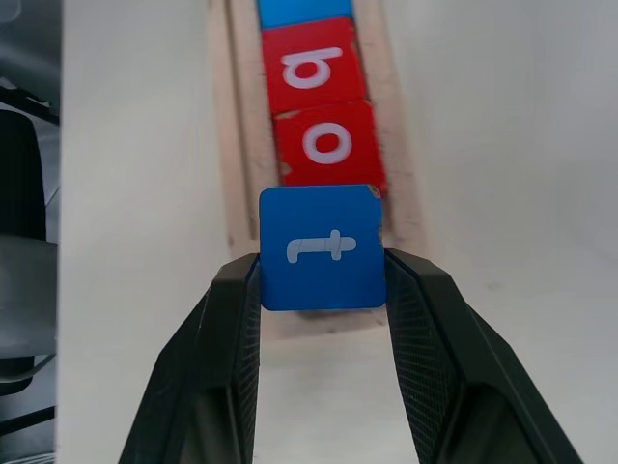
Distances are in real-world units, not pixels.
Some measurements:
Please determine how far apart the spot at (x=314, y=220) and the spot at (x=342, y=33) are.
About 70 mm apart.
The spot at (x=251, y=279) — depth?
That's 81 mm.
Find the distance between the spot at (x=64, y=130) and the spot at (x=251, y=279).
Looks like 133 mm.
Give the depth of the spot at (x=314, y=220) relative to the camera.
Around 95 mm.
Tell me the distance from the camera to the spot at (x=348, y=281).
Depth: 93 mm.
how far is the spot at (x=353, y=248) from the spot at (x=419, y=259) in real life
Estimated: 16 mm.
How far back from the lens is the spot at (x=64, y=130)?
That's 162 mm.
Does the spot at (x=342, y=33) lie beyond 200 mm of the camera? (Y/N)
N
